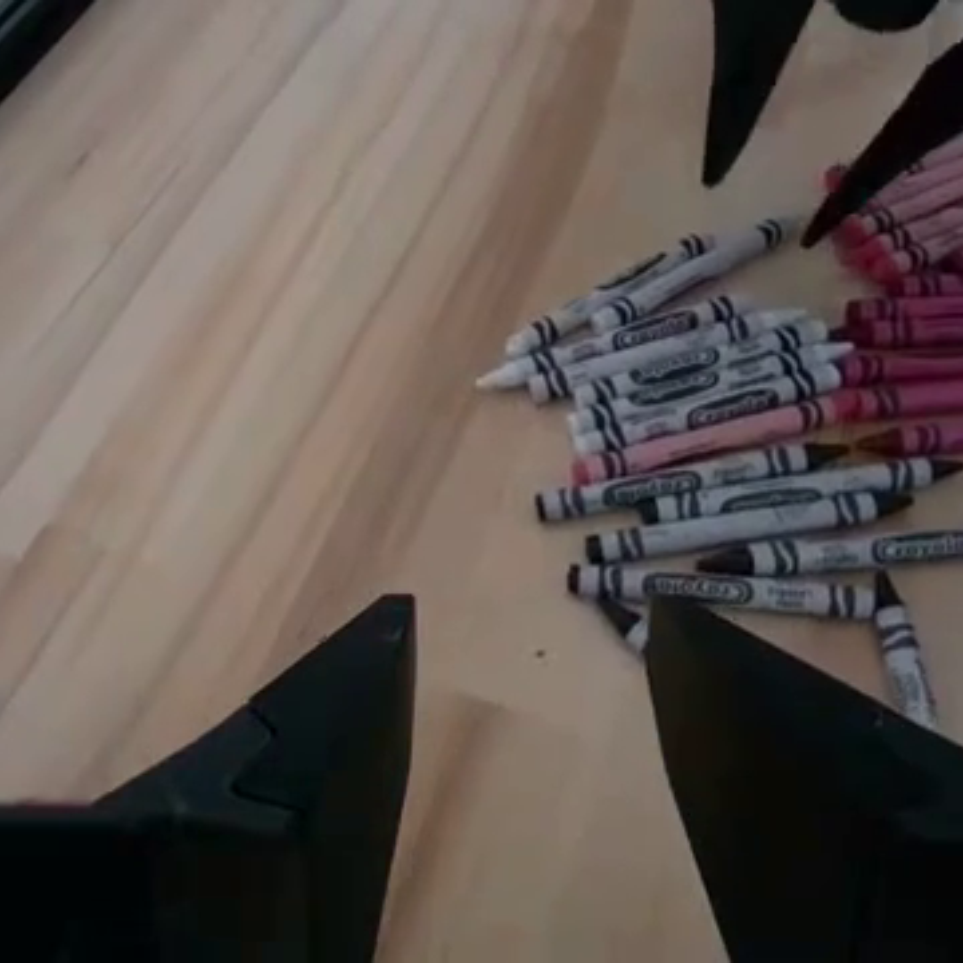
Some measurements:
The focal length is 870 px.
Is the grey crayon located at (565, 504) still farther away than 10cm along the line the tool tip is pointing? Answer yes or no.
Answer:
Yes.
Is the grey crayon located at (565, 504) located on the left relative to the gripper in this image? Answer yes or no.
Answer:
No.
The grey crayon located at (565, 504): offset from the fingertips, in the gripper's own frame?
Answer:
Right: 2.0cm / down: 3.5cm / forward: 13.9cm.
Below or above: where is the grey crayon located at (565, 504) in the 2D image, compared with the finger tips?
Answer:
Above.
